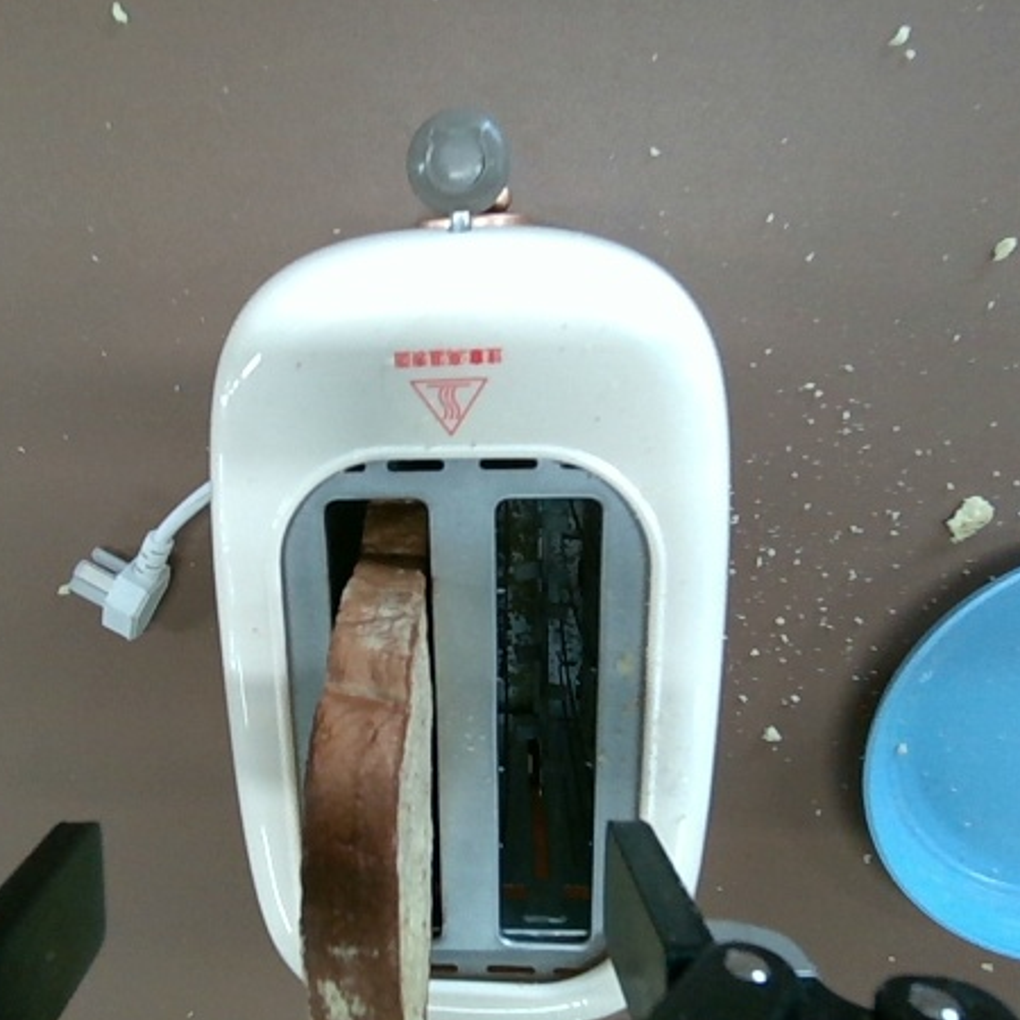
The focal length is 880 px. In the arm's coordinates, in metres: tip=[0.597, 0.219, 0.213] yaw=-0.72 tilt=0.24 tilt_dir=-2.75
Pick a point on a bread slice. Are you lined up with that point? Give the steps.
Bread slice: at (368, 808)
Where the gripper would land: (355, 842)
Error right in the picture ≈ 0.003 m
Error up in the picture ≈ 0.010 m
Picture right, in the arm's axes = (cos(yaw), sin(yaw)) = (cos(-0.72), sin(-0.72)) = (0.752, -0.659)
Picture up, in the arm's axes = (-sin(yaw), cos(yaw)) = (0.659, 0.752)
Move = error right · picture right + error up · picture up = 0.003 · (0.752, -0.659) + 0.010 · (0.659, 0.752) = (0.009, 0.006) m
Goal = tip + move = (0.597, 0.219) + (0.009, 0.006) = (0.606, 0.225) m
Length of the move = √(0.009² + 0.006²) = 0.011 m
Lined up (within 0.02 m)? 0.011 < 0.02, so yes
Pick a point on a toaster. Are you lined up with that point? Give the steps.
Toaster: at (463, 613)
Where the gripper would land: (355, 842)
Error right in the picture ≈ 0.017 m
Error up in the picture ≈ 0.018 m
Picture right, in the arm's axes = (cos(yaw), sin(yaw)) = (cos(-0.72), sin(-0.72)) = (0.752, -0.659)
Picture up, in the arm's axes = (-sin(yaw), cos(yaw)) = (0.659, 0.752)
Move = error right · picture right + error up · picture up = 0.017 · (0.752, -0.659) + 0.018 · (0.659, 0.752) = (0.025, 0.002) m
Goal = tip + move = (0.597, 0.219) + (0.025, 0.002) = (0.622, 0.221) m
Length of the move = √(0.025² + 0.002²) = 0.025 m
Lined up (within 0.02 m)? 0.025 ≥ 0.02, so no
